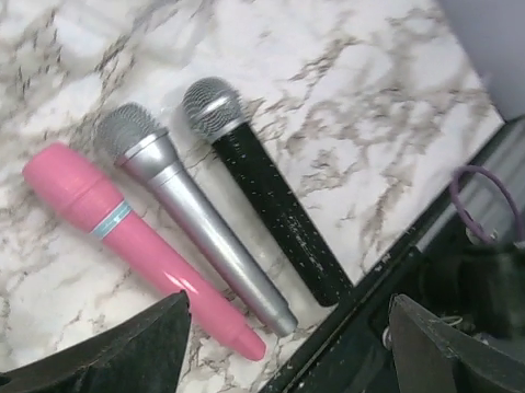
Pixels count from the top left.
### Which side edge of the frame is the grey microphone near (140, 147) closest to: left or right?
Left

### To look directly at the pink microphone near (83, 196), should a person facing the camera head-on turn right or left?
Right

